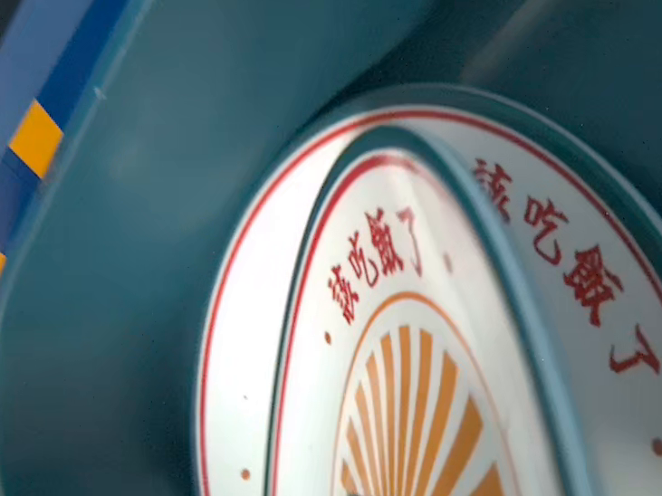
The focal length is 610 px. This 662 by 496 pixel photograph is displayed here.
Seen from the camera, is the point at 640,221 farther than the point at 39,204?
No

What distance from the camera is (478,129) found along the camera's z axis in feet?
0.436

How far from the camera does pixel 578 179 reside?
11.4cm

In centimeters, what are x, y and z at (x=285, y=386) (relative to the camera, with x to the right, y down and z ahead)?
(-1.1, 3.5, 17.1)

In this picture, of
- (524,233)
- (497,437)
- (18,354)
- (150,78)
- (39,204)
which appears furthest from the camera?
(18,354)

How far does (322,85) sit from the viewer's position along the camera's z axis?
17.2 centimetres

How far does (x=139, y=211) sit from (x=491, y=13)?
0.110m

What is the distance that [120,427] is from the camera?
224 millimetres

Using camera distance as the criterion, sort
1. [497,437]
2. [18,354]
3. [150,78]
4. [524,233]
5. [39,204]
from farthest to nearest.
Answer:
1. [18,354]
2. [39,204]
3. [150,78]
4. [524,233]
5. [497,437]

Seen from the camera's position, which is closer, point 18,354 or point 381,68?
point 381,68

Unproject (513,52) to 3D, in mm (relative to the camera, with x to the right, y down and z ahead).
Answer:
(47, -46, 152)

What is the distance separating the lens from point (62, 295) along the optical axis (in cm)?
20.7

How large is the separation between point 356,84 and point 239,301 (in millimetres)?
75

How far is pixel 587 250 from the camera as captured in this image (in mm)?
116

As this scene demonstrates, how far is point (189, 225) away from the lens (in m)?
0.202

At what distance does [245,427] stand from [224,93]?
9.8 centimetres

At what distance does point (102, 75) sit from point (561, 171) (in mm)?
107

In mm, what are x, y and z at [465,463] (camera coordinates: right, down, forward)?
(23, 35, 101)

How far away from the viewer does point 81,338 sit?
0.216 m

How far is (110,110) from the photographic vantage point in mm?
166

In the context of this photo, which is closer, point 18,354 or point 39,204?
point 39,204

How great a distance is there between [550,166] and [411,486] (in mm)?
66
